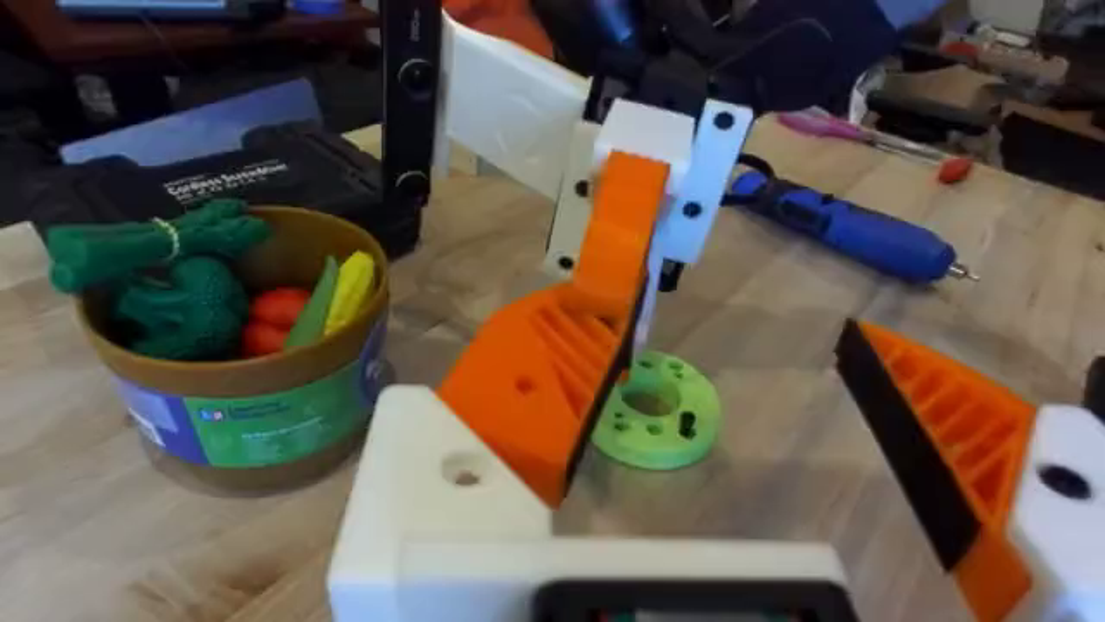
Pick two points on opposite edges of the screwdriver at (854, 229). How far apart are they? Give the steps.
Physical size ≈ 4.7 cm
Opposite edges: (844, 255), (863, 207)
Apparent size = sqrt((863 - 844)^2 + (255 - 207)^2) = 52 px
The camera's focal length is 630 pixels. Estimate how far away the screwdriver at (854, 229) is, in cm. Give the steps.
Distance = focal length * physical size / apparent size = 630 * 4.7 / 52 = 56.9 cm
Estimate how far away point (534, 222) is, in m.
0.578
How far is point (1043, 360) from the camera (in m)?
0.488
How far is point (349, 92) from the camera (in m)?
3.103
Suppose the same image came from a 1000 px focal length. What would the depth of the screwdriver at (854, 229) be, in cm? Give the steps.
Distance = focal length * physical size / apparent size = 1000 * 4.7 / 52 = 90.4 cm
